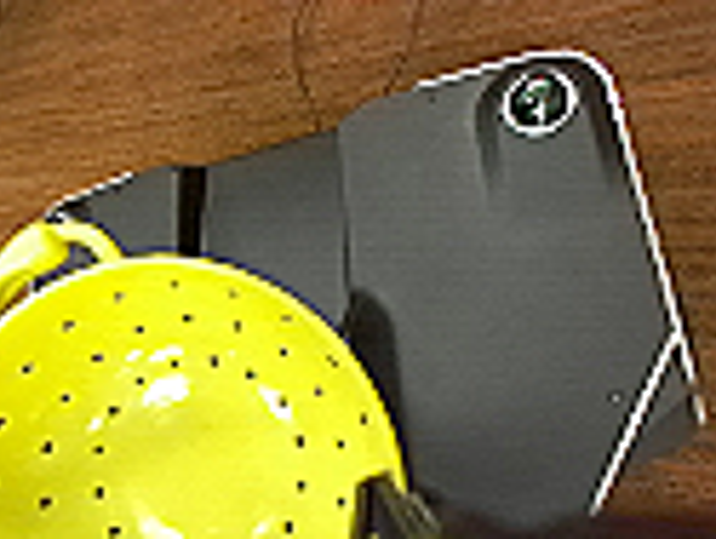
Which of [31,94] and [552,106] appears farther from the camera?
[31,94]

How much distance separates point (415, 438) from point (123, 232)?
395 millimetres

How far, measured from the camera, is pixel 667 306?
36.9cm

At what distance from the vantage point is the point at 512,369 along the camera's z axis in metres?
0.39

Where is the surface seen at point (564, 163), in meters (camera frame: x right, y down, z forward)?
(0.158, -0.082, 0.415)

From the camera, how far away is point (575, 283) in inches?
15.47

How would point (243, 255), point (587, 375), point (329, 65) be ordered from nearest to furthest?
point (587, 375), point (243, 255), point (329, 65)

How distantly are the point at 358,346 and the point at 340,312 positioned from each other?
5.1 cm

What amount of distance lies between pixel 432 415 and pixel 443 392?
1.9 centimetres

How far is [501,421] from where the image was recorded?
15.19 inches

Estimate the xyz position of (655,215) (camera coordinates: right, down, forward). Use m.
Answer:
(0.248, -0.046, 0.457)

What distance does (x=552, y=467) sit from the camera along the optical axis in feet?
1.20

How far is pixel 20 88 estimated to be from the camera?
36.13 inches

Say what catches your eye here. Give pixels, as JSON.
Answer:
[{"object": "yellow perforated bowl", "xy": [157, 409]}]

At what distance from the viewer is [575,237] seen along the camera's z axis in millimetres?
400

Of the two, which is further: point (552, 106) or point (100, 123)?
point (100, 123)

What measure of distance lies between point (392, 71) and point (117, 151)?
499 millimetres

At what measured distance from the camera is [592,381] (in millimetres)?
372
